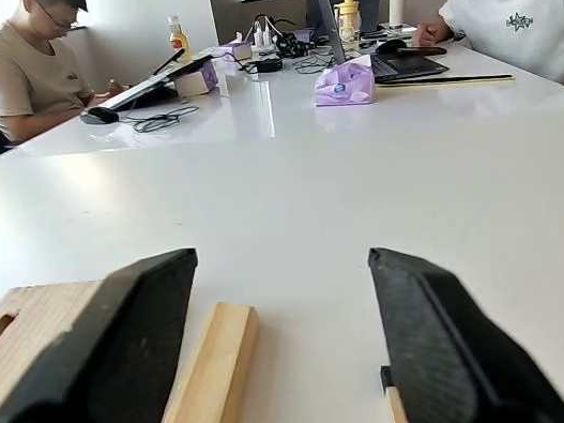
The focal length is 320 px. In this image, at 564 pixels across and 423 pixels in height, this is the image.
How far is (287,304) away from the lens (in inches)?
10.12

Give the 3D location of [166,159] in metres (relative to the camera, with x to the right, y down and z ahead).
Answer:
(-0.195, -0.087, 0.568)

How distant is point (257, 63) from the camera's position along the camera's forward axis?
116.2 cm

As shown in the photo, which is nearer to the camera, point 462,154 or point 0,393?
point 0,393

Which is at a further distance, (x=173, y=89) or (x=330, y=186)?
(x=173, y=89)

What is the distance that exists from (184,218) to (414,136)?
14.27 inches

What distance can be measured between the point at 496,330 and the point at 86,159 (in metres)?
0.70

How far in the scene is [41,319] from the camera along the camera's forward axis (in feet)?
0.81

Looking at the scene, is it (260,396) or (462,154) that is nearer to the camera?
(260,396)

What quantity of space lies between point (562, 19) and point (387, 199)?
828 mm

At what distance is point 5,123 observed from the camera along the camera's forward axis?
1.13 metres

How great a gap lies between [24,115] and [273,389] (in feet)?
4.44

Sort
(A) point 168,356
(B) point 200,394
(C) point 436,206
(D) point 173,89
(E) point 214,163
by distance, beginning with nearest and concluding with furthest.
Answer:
(A) point 168,356, (B) point 200,394, (C) point 436,206, (E) point 214,163, (D) point 173,89

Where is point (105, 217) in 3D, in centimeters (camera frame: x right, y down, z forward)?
(-22.3, 0.9, 42.2)

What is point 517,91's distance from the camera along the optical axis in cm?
61.9

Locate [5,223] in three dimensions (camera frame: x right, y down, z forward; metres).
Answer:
(-0.366, 0.016, 0.443)

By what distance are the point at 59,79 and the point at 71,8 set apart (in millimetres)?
263

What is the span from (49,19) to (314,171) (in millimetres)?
1208

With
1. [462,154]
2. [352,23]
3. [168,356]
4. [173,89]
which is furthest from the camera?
[352,23]

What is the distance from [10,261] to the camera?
36.4 cm

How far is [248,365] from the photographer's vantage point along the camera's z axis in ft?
0.70

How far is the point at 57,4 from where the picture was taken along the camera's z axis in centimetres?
112.8

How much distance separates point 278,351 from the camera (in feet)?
0.72
